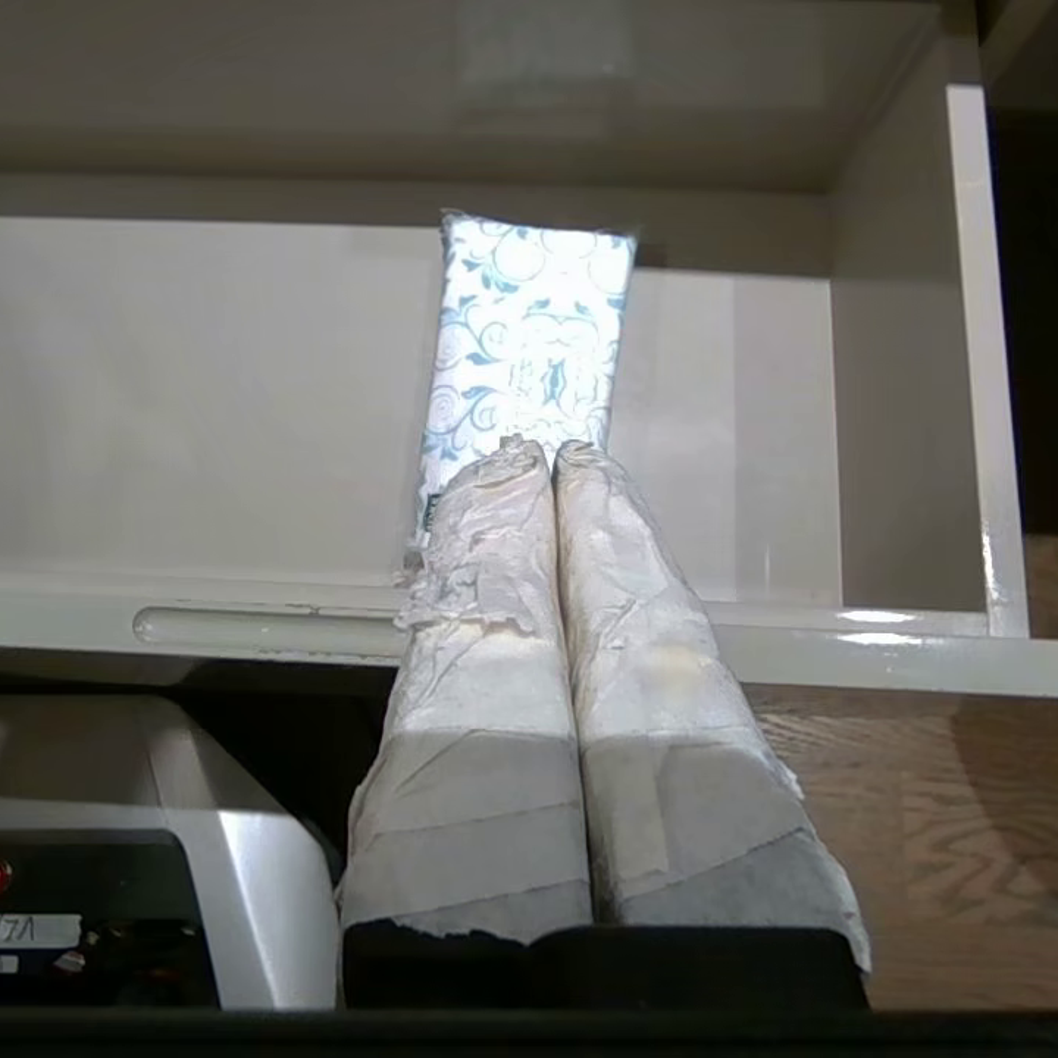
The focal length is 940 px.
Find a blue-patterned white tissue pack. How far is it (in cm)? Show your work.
Pixel: (534, 318)
Opposite edges: (434, 366), (611, 382)
Span in pixels = √((611 - 434)² + (382 - 366)²) = 178 px
True span ≈ 9.6 cm
Depth = focal length · true span / span in pixels = 940 · 9.6 / 178 = 50.7 cm
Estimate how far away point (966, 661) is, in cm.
31.5
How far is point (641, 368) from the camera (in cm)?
54.2
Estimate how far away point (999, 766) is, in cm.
88.6
